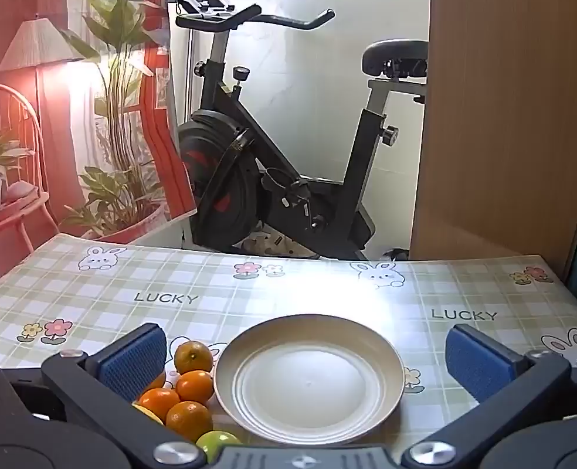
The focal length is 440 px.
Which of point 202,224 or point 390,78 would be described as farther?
point 202,224

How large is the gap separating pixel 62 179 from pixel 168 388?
36.03 inches

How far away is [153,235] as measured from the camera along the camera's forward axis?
1.389 m

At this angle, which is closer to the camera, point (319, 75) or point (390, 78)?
point (390, 78)

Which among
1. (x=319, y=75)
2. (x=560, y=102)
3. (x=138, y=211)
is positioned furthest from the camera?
(x=319, y=75)

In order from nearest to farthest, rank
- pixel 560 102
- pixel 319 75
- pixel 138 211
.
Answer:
1. pixel 560 102
2. pixel 138 211
3. pixel 319 75

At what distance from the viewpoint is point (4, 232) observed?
3.114ft

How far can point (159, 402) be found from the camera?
0.376 meters

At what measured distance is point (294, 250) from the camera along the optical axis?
1.582 meters

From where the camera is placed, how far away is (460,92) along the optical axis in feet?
2.142

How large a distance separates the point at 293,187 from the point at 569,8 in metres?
0.765

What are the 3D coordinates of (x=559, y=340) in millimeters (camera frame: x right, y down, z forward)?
(336, 136, 461)

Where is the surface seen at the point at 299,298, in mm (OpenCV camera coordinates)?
(15, 85, 585)

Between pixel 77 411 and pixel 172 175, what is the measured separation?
1395mm

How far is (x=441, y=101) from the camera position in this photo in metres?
0.678

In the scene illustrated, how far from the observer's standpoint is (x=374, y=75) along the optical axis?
1.008 meters

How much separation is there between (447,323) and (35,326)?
1.768 ft

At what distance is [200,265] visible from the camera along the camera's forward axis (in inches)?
26.14

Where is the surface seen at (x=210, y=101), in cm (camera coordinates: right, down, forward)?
(-25.8, -43.5, 138.3)

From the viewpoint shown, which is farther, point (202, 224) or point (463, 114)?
point (202, 224)

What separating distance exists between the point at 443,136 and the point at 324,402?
497mm

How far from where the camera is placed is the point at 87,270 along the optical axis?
0.644 m

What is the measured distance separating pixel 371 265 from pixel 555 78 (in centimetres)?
41.6
